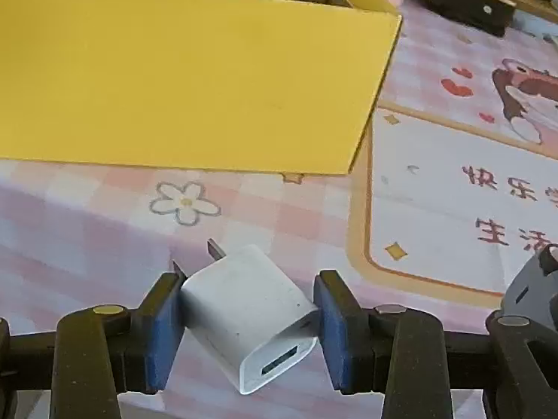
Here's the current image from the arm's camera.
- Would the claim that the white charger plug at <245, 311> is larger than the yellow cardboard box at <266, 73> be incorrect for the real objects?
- Yes
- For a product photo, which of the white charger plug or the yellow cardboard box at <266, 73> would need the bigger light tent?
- The yellow cardboard box
